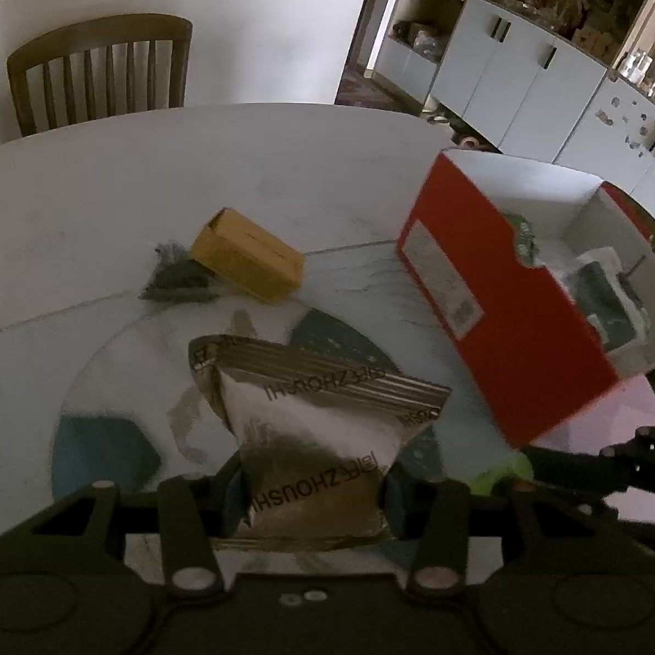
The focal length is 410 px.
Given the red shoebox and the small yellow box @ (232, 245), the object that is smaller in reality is the small yellow box.
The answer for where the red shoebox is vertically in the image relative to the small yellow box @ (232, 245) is down.
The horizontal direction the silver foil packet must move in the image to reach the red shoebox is right.
